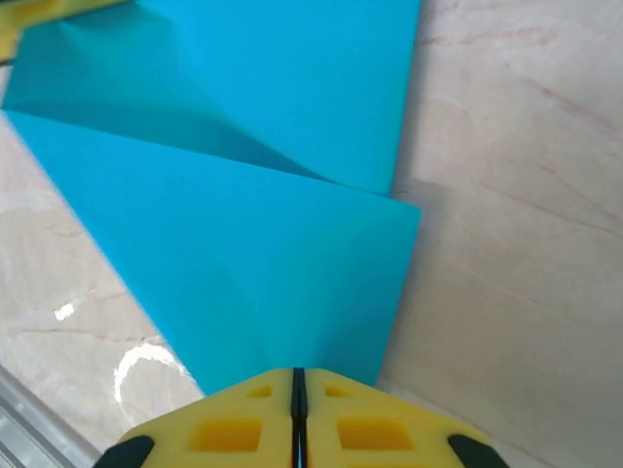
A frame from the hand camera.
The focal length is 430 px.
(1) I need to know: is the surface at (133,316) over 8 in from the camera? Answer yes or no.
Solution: No
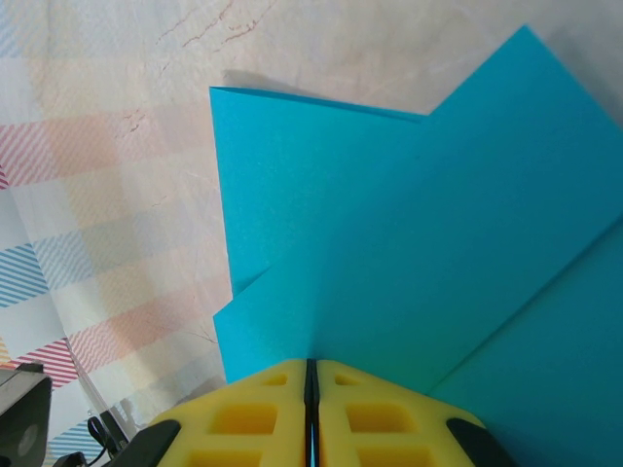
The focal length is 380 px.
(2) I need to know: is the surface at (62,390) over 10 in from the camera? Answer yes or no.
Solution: Yes
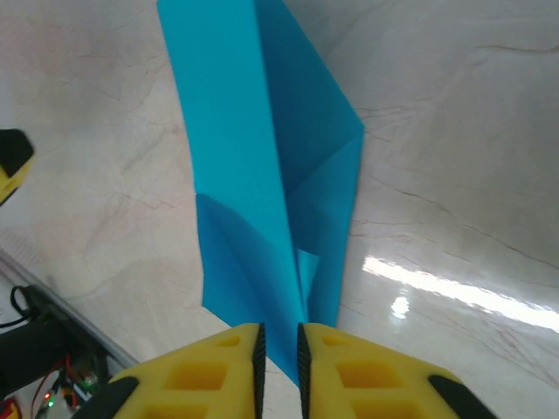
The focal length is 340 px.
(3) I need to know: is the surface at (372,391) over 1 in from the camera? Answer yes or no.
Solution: Yes
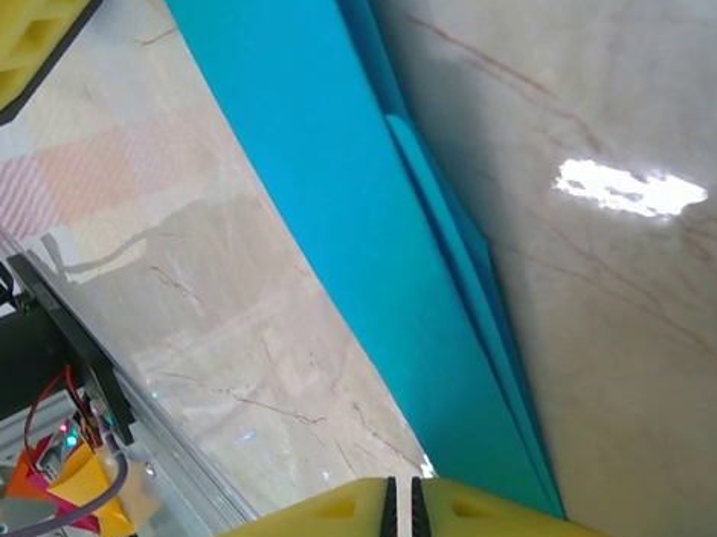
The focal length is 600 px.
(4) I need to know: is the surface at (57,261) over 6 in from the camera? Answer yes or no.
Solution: Yes
